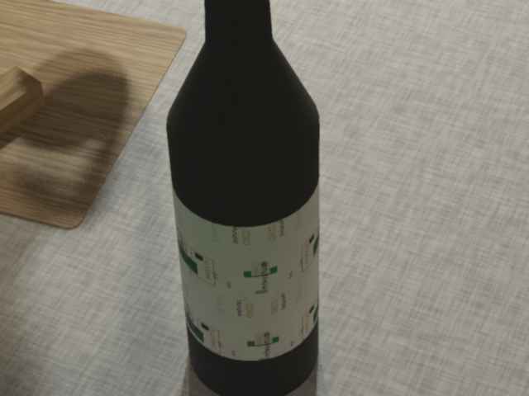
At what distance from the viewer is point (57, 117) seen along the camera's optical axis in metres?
0.996

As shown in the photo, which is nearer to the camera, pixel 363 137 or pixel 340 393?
pixel 340 393

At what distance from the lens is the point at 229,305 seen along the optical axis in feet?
2.529

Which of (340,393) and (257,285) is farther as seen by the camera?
(340,393)

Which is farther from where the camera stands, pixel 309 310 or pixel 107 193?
pixel 107 193

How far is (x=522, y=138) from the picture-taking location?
3.193 feet

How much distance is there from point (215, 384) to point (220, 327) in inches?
2.27

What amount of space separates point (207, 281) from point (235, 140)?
10.4 cm

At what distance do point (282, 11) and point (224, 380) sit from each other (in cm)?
34.4

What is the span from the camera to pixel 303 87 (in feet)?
2.346

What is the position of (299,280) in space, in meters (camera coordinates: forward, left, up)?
(0.771, -0.019, -0.043)

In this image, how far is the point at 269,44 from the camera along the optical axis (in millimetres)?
678

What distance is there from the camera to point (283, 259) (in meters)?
0.749

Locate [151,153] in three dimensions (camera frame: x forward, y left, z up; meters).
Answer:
(0.972, 0.075, 0.030)

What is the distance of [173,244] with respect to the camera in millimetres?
916

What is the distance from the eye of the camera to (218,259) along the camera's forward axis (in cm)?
74.6

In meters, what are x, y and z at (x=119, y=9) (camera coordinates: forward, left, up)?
(1.074, 0.106, 0.139)

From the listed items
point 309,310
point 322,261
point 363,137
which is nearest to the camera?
point 309,310

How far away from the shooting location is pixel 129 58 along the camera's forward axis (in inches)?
40.76

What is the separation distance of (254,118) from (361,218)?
0.256m

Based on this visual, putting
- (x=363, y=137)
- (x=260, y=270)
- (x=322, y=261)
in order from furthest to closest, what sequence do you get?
1. (x=363, y=137)
2. (x=322, y=261)
3. (x=260, y=270)

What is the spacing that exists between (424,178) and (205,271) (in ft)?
0.785

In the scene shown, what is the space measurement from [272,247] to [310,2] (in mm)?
378
